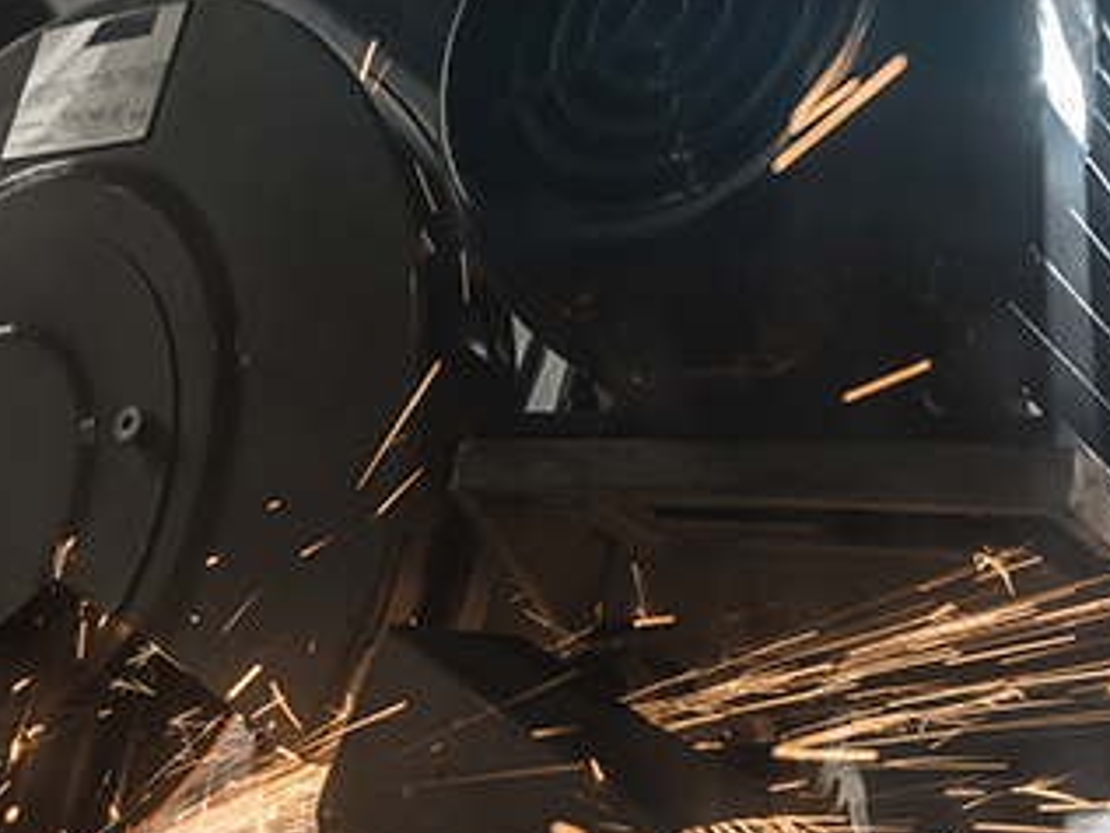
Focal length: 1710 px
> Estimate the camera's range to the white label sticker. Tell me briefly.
Estimated at 29.4 inches.
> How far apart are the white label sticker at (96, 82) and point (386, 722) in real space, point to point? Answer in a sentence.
They're about 13.9 inches apart.
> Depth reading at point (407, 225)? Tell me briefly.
Somewhere near 24.9 inches.
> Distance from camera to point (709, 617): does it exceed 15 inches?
yes
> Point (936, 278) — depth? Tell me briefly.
Roughly 20.1 inches from the viewpoint.
